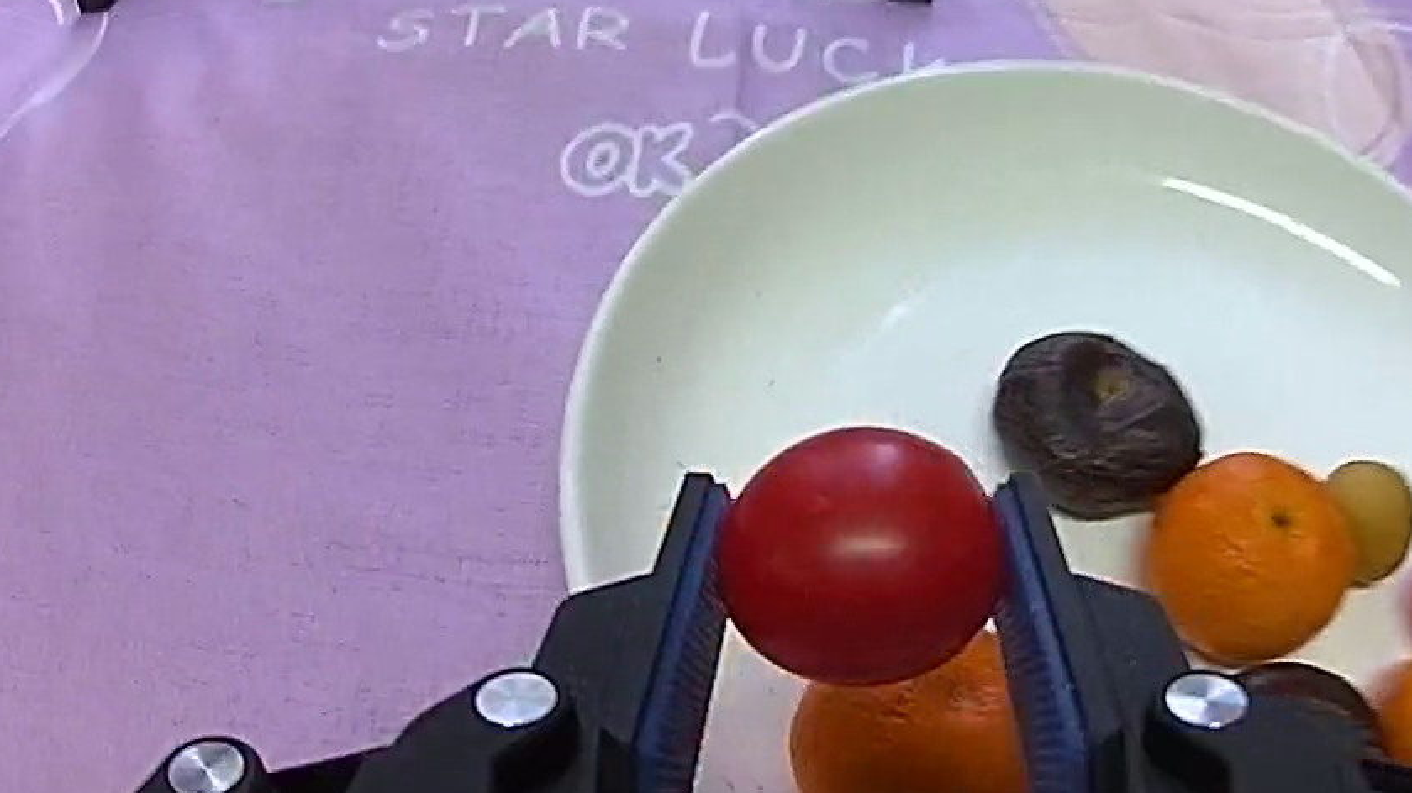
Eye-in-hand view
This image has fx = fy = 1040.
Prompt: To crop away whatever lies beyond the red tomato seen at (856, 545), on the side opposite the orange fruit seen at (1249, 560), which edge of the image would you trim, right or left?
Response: left

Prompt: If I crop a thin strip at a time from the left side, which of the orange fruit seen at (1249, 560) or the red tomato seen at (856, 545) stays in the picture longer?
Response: the orange fruit

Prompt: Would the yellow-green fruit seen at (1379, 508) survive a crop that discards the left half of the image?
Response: yes

